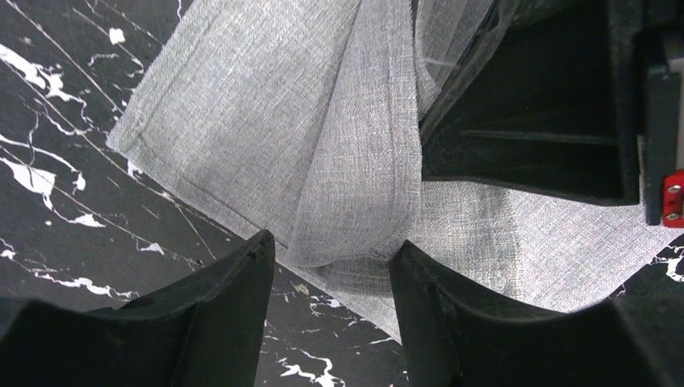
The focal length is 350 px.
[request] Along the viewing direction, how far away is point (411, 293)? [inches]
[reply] 4.1 in
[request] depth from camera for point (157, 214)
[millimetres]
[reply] 177 mm
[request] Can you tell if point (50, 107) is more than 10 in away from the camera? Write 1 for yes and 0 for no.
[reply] 0
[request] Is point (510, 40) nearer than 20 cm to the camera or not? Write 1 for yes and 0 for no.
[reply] 1
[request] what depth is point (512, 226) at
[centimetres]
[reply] 18.8 cm
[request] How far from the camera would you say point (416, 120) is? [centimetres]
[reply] 12.8 cm
